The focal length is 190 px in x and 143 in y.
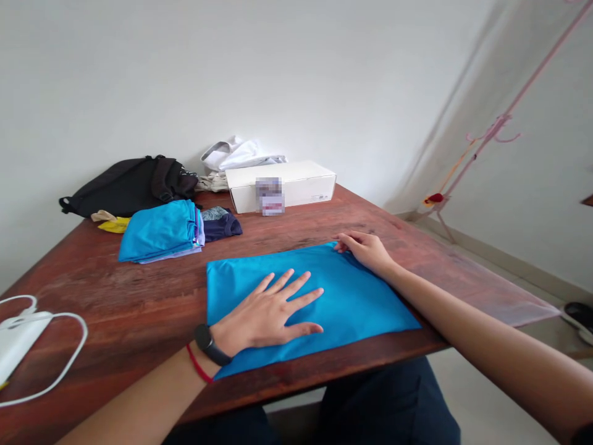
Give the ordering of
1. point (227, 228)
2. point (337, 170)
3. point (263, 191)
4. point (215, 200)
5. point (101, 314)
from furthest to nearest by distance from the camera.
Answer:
point (337, 170), point (215, 200), point (263, 191), point (227, 228), point (101, 314)

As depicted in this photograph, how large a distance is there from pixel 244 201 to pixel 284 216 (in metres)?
0.141

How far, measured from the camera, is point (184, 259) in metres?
0.439

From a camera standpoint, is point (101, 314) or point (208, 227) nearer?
point (101, 314)

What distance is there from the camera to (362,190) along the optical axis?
1418 mm

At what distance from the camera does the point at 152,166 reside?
715mm

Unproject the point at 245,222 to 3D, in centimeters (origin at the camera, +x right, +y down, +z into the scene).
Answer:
(-16.0, -0.1, 57.9)

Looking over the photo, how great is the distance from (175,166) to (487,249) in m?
1.929

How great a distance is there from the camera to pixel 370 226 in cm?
57.7

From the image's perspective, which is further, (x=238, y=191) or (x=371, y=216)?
(x=371, y=216)

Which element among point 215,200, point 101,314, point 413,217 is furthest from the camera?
point 413,217

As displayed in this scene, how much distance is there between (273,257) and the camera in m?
0.439

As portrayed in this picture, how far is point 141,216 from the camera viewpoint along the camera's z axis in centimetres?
47.1

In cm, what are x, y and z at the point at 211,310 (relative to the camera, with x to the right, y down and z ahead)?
(-15.2, 20.7, 32.3)

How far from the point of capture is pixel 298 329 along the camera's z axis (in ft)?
0.951

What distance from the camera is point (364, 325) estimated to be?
0.319m

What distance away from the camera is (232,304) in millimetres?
333

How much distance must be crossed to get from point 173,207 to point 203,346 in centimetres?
46.5

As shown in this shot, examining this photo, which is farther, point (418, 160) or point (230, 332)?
point (418, 160)

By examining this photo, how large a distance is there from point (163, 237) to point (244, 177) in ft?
1.080

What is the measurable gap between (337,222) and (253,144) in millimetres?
639

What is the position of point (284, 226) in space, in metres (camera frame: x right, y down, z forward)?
(-0.037, 0.017, 0.557)

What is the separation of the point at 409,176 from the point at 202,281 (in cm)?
153.6
